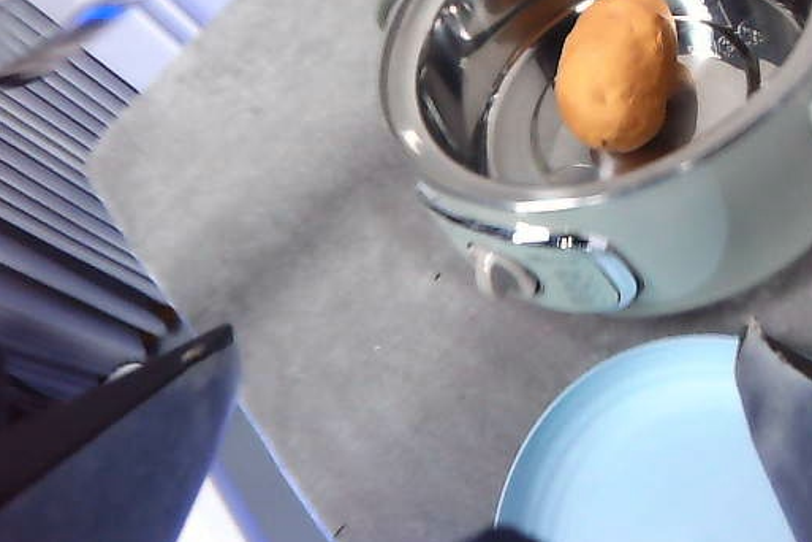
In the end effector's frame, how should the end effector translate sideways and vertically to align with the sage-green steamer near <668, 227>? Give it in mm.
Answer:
75 millimeters right, then 43 millimeters down
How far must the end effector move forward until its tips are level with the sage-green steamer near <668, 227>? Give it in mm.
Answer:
159 millimeters
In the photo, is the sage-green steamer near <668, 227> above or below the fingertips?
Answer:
above
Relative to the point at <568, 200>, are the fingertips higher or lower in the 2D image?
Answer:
lower
